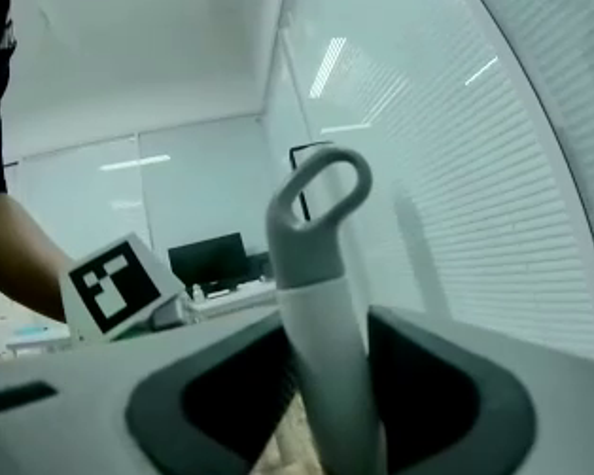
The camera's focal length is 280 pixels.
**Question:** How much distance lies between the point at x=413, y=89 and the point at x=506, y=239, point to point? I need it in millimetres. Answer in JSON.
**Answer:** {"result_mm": 447}

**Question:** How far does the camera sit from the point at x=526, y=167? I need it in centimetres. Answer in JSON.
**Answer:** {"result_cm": 41.6}

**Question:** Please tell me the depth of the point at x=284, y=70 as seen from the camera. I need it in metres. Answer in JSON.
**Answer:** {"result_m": 1.618}

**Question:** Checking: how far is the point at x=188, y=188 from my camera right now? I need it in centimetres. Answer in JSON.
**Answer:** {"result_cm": 251.2}

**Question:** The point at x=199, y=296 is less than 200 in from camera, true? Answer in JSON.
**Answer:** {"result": true}

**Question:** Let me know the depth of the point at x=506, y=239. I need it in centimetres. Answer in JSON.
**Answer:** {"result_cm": 52.0}

